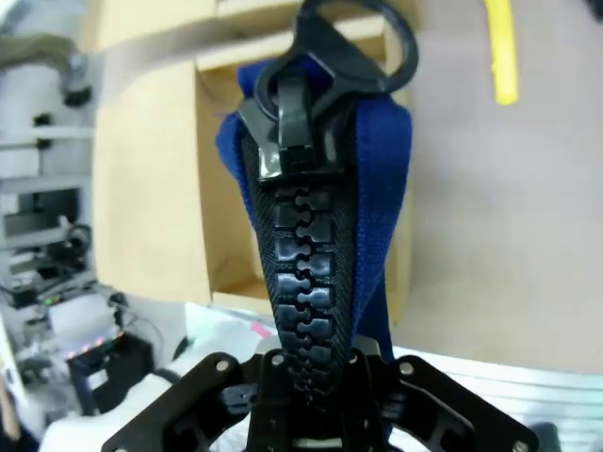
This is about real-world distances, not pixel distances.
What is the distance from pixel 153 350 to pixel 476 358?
2.074 metres

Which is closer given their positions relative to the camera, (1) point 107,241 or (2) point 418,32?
(2) point 418,32

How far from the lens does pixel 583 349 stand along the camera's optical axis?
0.261 meters

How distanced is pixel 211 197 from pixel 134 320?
2012mm

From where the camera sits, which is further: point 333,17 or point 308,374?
point 333,17

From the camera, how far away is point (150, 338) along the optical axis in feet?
6.345

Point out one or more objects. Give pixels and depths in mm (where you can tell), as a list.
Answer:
- pull ring (353, 42)
- yellow utility knife (499, 52): 249 mm

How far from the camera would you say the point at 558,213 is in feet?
0.854

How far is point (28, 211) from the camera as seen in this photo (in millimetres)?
1887

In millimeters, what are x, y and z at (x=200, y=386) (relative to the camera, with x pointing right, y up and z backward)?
(-32, -49, -98)

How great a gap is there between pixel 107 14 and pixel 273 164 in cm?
38.9

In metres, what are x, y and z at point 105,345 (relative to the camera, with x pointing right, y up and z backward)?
(-1.238, -0.710, -1.835)

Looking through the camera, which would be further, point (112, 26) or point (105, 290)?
point (105, 290)

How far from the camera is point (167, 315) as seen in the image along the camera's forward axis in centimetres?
184.0

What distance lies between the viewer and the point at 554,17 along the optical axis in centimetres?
22.2

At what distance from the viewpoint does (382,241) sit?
0.094 m

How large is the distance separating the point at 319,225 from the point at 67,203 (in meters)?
2.182

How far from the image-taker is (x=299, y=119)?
0.084m
